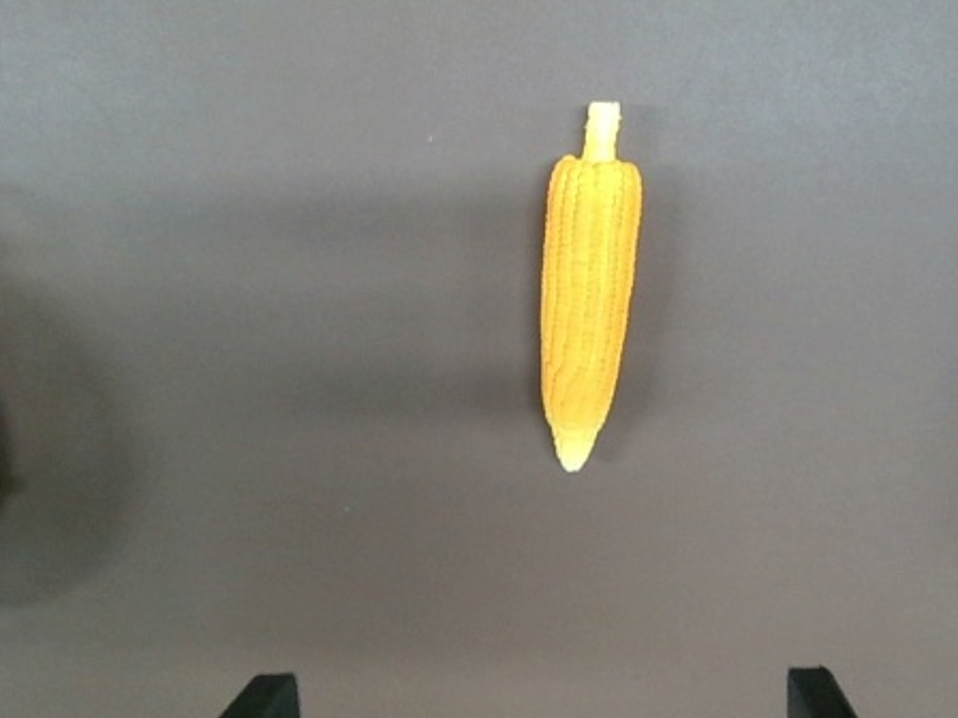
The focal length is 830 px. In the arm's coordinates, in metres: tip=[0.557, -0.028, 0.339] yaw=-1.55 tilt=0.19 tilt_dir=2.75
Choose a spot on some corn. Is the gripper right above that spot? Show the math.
Corn: pixel (591, 291)
Where the gripper would land: (617, 333)
Offset right in the image ≈ -0.014 m
Offset up in the image ≈ 0.023 m
Image right, in the arm's axes = (cos(yaw), sin(yaw)) = (cos(-1.55), sin(-1.55)) = (0.021, -1.000)
Image up, in the arm's axes = (-sin(yaw), cos(yaw)) = (1.000, 0.021)
Move = offset right * image right + offset up * image up = -0.014 * (0.021, -1.000) + 0.023 * (1.000, 0.021) = (0.023, 0.014) m
Target = tip + move = (0.557, -0.028) + (0.023, 0.014) = (0.580, -0.014) m
Distance to move = sqrt(0.023^2 + 0.014^2) = 0.027 m
Lined up (within 0.02 m)? 0.027 >= 0.02, so no
